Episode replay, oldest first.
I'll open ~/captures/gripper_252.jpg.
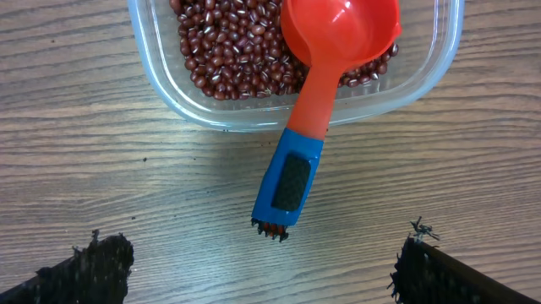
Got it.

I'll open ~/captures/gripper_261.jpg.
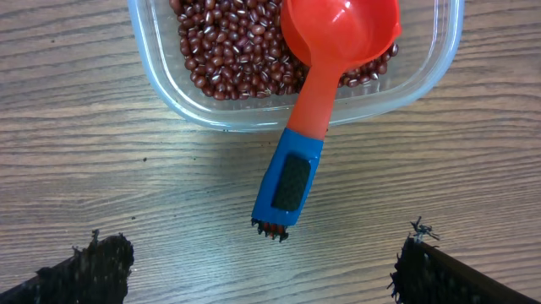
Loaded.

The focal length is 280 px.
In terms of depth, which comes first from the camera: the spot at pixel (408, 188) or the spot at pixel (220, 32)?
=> The spot at pixel (220, 32)
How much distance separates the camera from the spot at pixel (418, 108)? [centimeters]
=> Roughly 22.2 cm
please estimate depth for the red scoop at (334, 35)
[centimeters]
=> Roughly 14.0 cm
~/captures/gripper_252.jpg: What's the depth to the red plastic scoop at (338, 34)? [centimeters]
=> Roughly 14.1 cm
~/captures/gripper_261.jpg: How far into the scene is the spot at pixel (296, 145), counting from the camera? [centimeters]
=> Roughly 13.2 cm
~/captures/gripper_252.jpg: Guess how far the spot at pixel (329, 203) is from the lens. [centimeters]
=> Roughly 23.5 cm
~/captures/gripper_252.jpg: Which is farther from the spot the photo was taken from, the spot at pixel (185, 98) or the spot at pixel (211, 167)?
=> The spot at pixel (211, 167)
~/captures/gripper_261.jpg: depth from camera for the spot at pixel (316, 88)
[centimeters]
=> Roughly 13.6 cm
